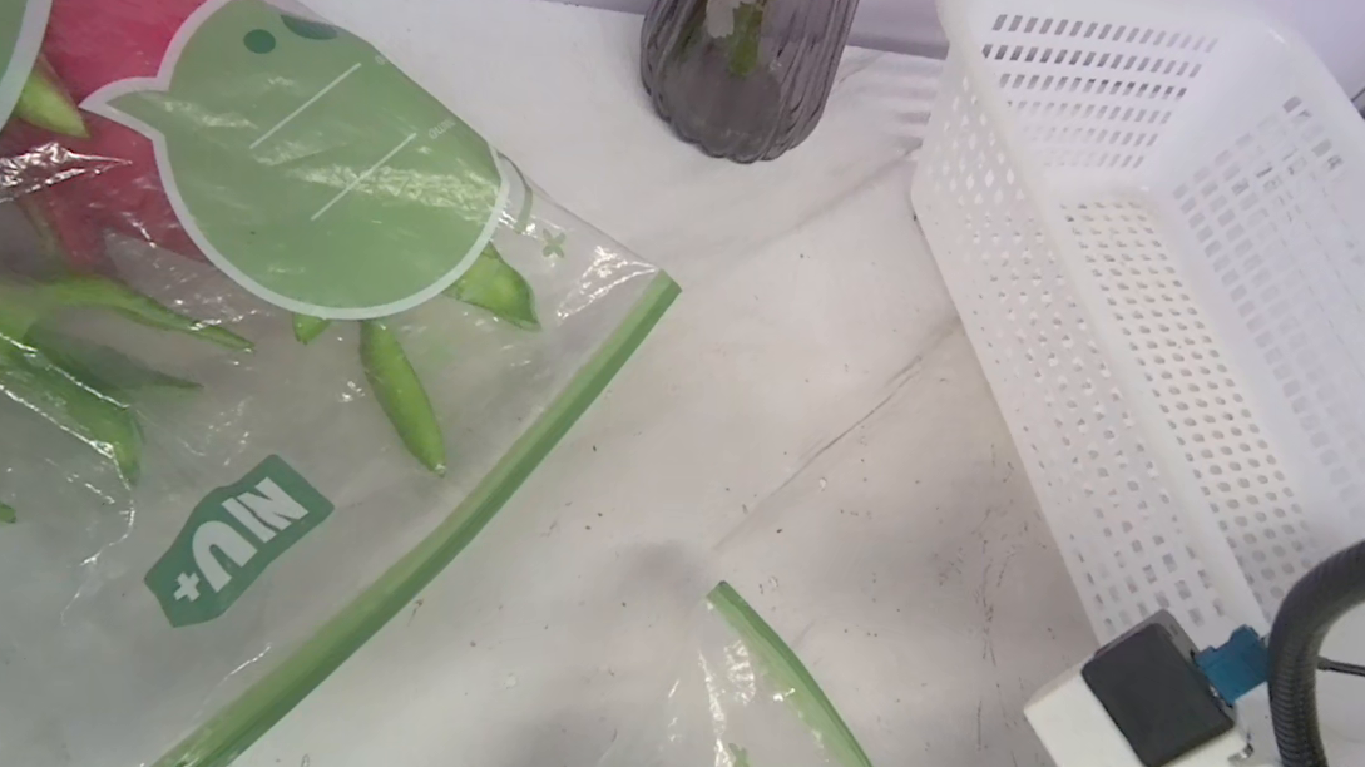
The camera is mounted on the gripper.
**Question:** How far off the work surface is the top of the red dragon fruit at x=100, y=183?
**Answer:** It reaches 85 millimeters.

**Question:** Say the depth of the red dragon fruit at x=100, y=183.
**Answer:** 250 millimeters from the camera.

